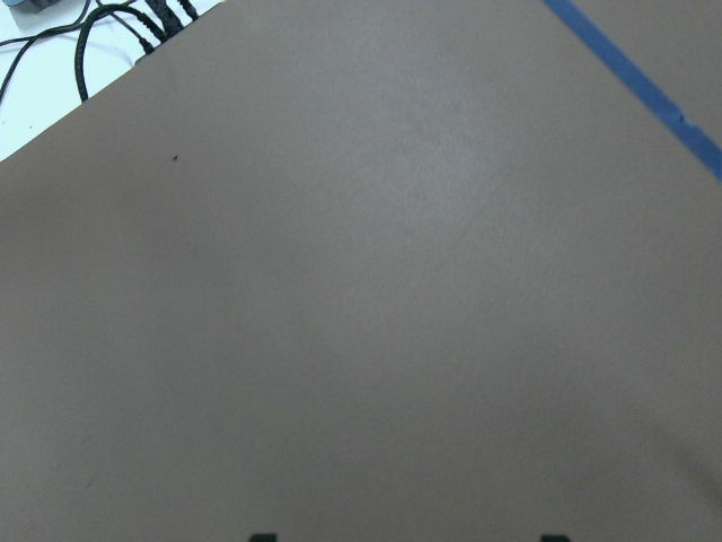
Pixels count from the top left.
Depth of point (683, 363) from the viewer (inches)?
Around 8.2 inches
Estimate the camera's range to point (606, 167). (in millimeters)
Around 238 millimeters
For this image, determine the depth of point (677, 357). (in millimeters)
Around 209 millimeters
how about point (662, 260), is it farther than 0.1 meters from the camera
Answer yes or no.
Yes
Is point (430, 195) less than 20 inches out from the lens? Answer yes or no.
Yes
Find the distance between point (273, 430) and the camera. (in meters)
Around 0.239 meters
